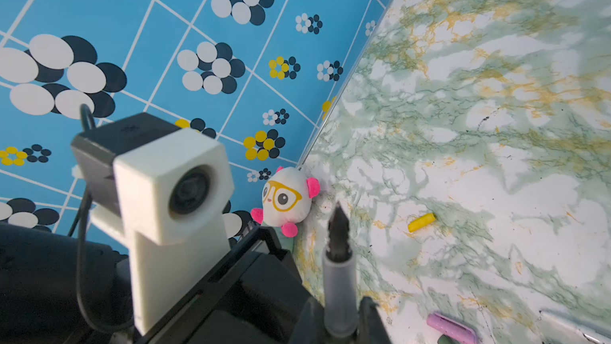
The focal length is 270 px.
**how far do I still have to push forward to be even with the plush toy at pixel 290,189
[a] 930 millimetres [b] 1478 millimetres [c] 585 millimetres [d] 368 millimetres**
[d] 368 millimetres

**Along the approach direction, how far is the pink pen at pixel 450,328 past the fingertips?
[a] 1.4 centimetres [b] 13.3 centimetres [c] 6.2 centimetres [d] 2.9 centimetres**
[b] 13.3 centimetres

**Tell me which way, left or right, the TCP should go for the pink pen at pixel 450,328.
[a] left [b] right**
[b] right

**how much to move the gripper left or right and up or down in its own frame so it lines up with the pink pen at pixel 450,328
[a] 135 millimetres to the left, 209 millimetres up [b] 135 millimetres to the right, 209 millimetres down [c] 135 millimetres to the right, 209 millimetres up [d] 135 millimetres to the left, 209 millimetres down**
[b] 135 millimetres to the right, 209 millimetres down

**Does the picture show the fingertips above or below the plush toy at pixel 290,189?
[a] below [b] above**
[a] below

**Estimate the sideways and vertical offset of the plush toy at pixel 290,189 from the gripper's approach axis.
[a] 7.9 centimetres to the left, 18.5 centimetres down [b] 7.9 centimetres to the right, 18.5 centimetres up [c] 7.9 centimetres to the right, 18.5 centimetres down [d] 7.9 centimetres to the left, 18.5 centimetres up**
[a] 7.9 centimetres to the left, 18.5 centimetres down

